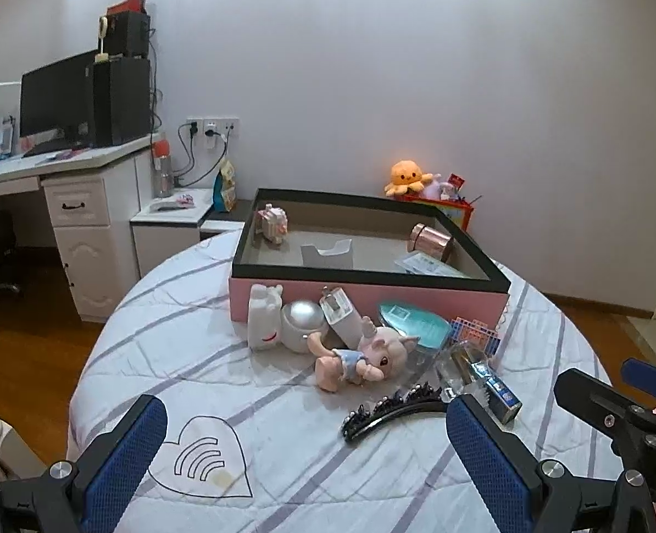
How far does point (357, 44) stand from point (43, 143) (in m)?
1.616

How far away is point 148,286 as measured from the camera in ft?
1.095

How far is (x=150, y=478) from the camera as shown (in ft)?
0.503

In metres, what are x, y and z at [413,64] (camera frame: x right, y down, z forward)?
(0.393, -0.904, 1.283)

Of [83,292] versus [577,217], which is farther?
[577,217]

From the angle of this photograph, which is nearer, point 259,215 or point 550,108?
point 259,215

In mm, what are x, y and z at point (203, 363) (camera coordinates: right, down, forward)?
(-99, 76, 248)

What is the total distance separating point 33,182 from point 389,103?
59.40 inches

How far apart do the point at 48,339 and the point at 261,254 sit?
1.345m

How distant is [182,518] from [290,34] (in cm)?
157.4

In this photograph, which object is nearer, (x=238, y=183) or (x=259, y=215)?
(x=259, y=215)

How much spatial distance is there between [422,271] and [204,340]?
0.234m

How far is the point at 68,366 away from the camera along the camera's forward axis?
99.3 centimetres

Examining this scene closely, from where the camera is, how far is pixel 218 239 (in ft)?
1.478

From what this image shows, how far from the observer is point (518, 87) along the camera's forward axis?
4.277 ft

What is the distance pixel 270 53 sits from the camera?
1246 mm

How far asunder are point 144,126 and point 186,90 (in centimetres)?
25.1

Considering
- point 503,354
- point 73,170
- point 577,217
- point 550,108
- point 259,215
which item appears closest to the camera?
point 503,354

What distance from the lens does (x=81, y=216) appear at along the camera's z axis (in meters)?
0.993

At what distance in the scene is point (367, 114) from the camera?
4.581 feet

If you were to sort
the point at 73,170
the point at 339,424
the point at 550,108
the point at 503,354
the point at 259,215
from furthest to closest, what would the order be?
the point at 550,108 → the point at 73,170 → the point at 259,215 → the point at 503,354 → the point at 339,424

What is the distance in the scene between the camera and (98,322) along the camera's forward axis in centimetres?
123.8

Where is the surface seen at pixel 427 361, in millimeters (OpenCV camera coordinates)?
(90, 83, 284)
